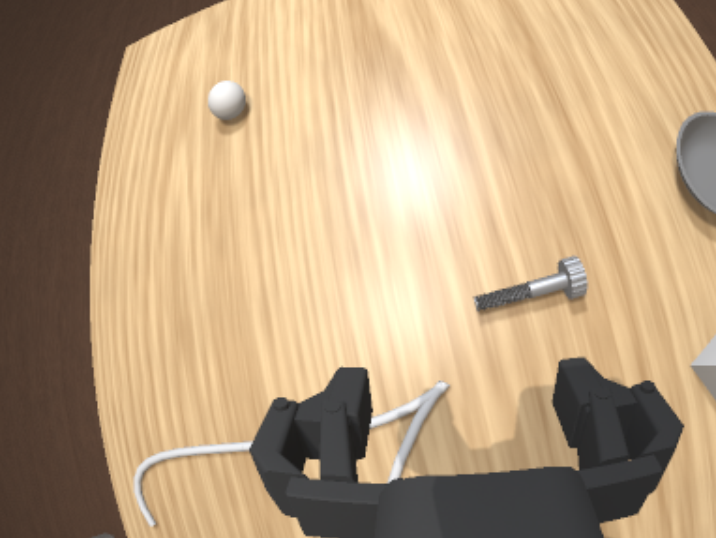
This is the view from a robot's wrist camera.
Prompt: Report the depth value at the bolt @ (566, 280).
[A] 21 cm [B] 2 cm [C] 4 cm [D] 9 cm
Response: [A] 21 cm

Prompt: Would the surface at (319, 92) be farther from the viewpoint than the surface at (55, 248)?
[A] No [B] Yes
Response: [A] No

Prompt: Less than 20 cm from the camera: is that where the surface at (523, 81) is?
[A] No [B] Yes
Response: [A] No

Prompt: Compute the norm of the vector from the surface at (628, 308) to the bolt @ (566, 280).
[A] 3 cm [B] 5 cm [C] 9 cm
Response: [B] 5 cm

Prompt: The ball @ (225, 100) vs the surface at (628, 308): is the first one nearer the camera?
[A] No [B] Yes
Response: [A] No

